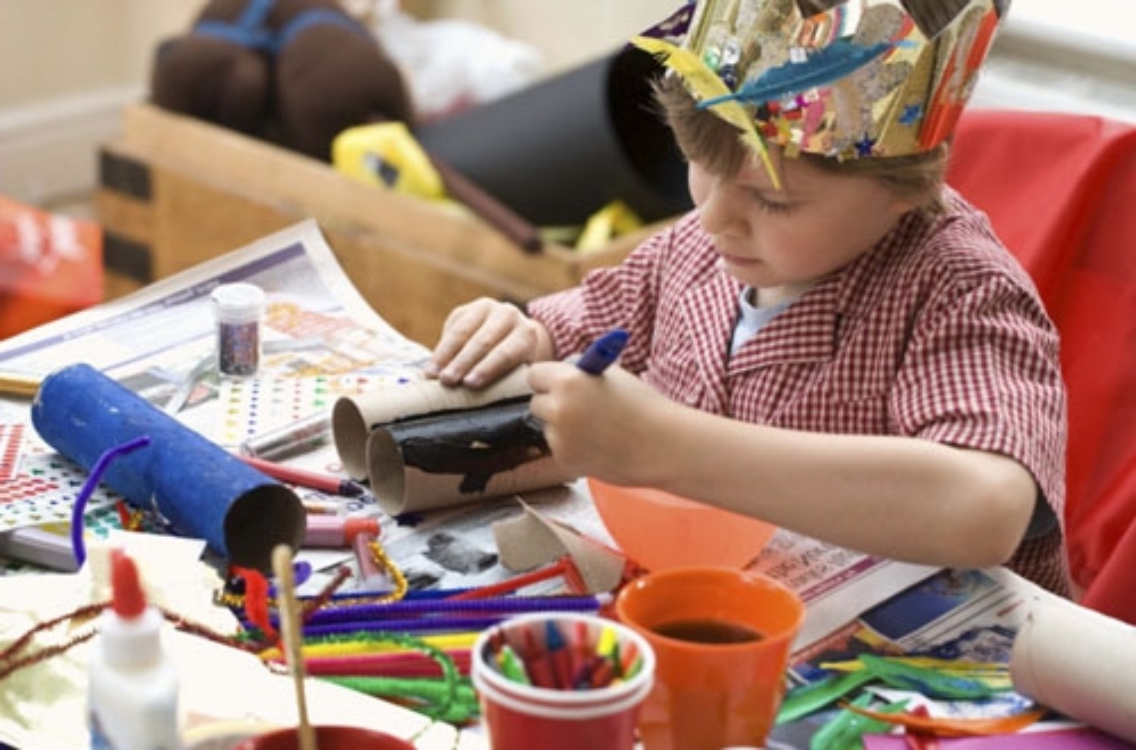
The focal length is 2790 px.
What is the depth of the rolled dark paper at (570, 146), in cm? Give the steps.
Edges: (429, 151), (657, 63)
Physical size across the view ≈ 28.7 cm
Size in the image = √((657 - 429)² + (151 - 63)²) = 244 px
Depth = focal length × physical size / size in the image = 2790 × 28.7 / 244 = 328.2 cm
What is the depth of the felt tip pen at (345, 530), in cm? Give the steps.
Edges: (304, 531), (380, 534)
Physical size across the view ≈ 4.4 cm
Size in the image = √((380 - 304)² + (534 - 531)²) = 76 px
Depth = focal length × physical size / size in the image = 2790 × 4.4 / 76 = 161.5 cm
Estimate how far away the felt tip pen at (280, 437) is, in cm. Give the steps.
Edges: (240, 453), (331, 419)
Physical size across the view ≈ 6.1 cm
Size in the image = √((331 - 240)² + (453 - 419)²) = 97 px
Depth = focal length × physical size / size in the image = 2790 × 6.1 / 97 = 175.5 cm
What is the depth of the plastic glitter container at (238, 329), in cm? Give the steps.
Edges: (238, 282), (238, 376)
Physical size across the view ≈ 6.3 cm
Size in the image = 376 - 282 = 94 px
Depth = focal length × physical size / size in the image = 2790 × 6.3 / 94 = 187.0 cm
